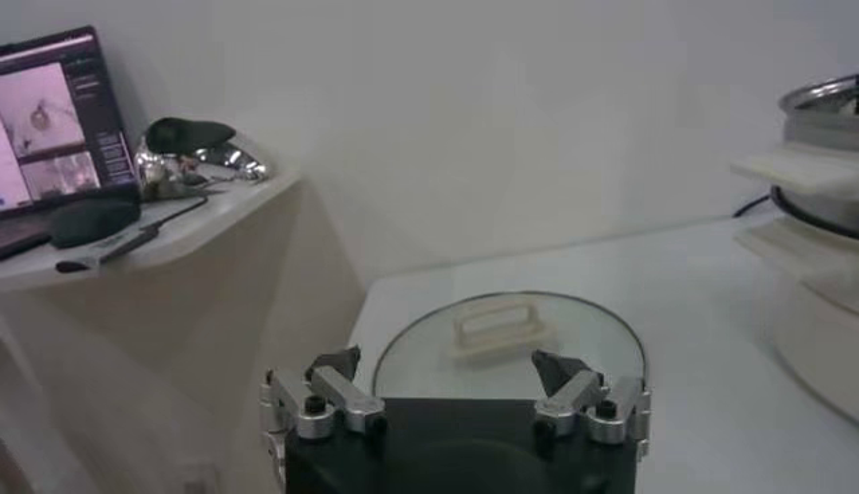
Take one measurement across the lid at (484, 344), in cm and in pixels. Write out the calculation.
Real size ≈ 27.9 cm
Opposite edges: (389, 344), (640, 344)
Size in the image = 640 - 389 = 251 px
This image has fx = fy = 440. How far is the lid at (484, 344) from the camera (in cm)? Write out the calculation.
Depth = focal length · real size / size in the image = 440 · 27.9 / 251 = 48.9 cm
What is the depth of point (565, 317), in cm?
51.6
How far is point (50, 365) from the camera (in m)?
0.86
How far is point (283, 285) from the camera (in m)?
0.77
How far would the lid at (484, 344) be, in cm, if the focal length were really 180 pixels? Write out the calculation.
Depth = focal length · real size / size in the image = 180 · 27.9 / 251 = 20.0 cm
